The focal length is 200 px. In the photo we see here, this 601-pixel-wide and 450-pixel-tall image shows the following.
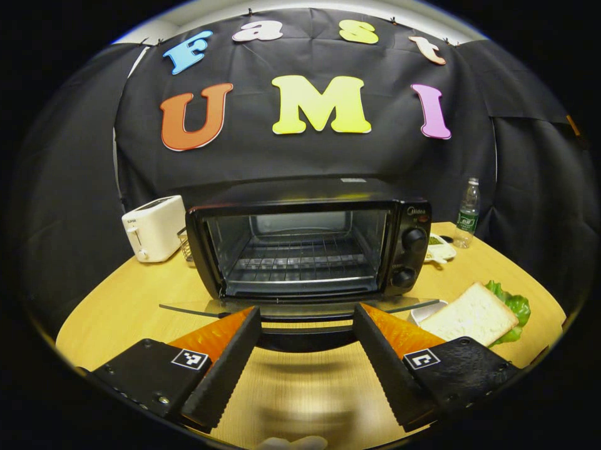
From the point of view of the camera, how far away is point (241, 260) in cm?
35.6

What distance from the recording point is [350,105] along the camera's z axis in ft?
1.82

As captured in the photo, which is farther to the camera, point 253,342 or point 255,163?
point 255,163

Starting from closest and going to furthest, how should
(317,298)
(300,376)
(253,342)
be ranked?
(253,342)
(300,376)
(317,298)

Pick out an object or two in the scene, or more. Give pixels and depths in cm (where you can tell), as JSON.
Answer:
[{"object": "door handle", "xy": [303, 338], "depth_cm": 13.1}, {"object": "tabletop", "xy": [124, 300]}, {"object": "electric oven", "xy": [306, 240], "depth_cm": 42.5}]

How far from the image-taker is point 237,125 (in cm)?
56.4

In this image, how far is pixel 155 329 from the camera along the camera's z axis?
0.23m

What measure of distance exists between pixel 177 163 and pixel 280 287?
61.9 centimetres

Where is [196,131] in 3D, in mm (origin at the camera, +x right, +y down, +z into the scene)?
(-365, -371, 557)

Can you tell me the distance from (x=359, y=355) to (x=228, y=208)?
0.876ft

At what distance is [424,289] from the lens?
0.30 m

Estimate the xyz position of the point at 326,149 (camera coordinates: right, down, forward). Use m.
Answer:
(0.082, -0.279, 0.602)

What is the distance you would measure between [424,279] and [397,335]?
0.30 metres

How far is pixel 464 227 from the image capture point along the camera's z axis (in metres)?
0.39

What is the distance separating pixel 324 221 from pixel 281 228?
98 millimetres

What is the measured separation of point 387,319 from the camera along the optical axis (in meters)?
0.11

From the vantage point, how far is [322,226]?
44.1 cm

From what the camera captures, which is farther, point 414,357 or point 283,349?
point 283,349
